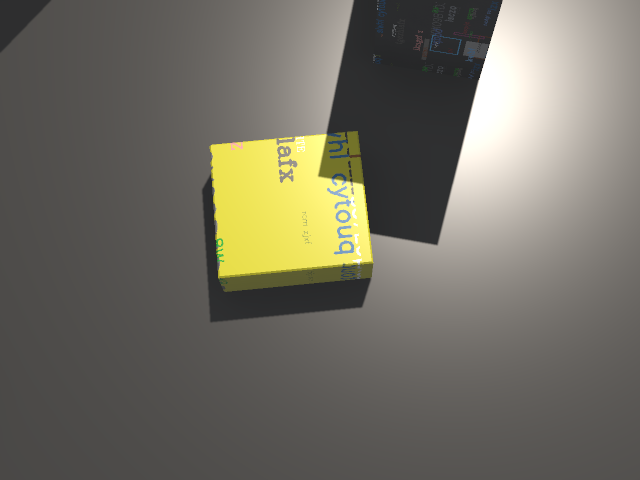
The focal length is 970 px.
The distance from the camera to the box at 290,211 is 48 cm.
The Euclidean distance from pixel 399,21 to the box at 290,211 measures 11 cm.
Pixel 473,128 has a depth from the camera of 53 cm.
The picture puts pixel 408,11 at a depth of 48 cm.
In this image, the depth of pixel 399,21 is roughly 49 cm.
Measured in 3D, the distance from pixel 546,55 to pixel 408,11 is 10 cm.
Seen from the camera, pixel 404,193 lies at a depth of 51 cm.
Pixel 585,157 has a depth from the camera of 52 cm.
